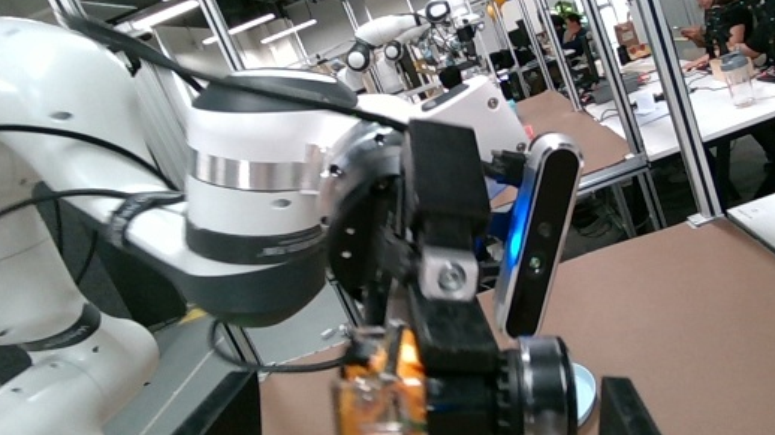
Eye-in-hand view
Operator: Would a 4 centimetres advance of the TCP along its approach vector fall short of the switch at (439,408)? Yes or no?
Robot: Yes.
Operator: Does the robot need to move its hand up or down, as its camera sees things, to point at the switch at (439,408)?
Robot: Down from the camera's view.
